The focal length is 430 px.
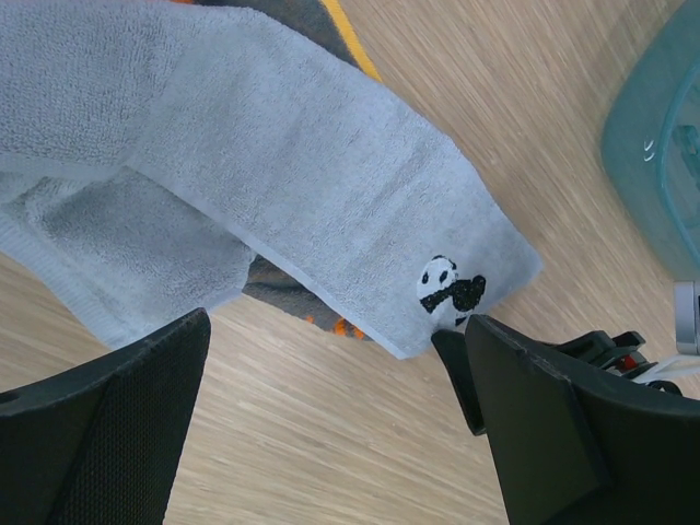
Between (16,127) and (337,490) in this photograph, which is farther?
(337,490)

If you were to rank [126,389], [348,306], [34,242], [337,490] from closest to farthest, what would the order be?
[126,389]
[34,242]
[348,306]
[337,490]

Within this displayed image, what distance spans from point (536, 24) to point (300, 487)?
406 mm

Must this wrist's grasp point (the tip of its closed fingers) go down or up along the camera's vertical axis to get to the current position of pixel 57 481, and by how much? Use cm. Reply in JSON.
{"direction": "down", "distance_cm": 1.7}

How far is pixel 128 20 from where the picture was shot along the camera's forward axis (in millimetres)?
170

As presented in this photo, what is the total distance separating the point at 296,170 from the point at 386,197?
0.063 m

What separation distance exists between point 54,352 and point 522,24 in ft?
1.258

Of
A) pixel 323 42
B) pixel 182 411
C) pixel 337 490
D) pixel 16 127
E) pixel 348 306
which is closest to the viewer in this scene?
pixel 182 411

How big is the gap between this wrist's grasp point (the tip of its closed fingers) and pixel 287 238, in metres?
0.122

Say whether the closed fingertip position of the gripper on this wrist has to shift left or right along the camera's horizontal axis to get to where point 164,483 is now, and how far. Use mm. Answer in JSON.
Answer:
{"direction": "left", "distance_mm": 45}

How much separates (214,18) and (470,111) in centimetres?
19.3

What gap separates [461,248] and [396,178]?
77mm

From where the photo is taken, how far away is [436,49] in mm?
294

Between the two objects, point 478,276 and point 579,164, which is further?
point 579,164

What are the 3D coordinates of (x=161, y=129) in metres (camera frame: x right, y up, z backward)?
(-0.097, 0.069, -0.217)

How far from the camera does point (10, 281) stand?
224 mm

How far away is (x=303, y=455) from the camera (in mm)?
338

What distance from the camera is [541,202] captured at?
37.5 cm

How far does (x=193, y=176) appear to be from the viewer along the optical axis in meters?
0.232

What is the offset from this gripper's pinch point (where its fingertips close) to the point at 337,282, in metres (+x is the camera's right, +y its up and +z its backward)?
(-0.006, 0.006, -0.135)

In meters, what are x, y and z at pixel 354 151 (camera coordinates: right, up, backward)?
(0.002, 0.070, -0.266)

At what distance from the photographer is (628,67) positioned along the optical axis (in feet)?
1.238

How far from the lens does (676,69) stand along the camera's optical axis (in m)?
0.396

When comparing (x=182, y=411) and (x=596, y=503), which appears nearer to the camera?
(x=596, y=503)

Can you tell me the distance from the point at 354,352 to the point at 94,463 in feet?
0.857

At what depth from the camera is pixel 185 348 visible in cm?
12.3

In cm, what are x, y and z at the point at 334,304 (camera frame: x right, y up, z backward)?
(-1.1, -2.7, -28.8)
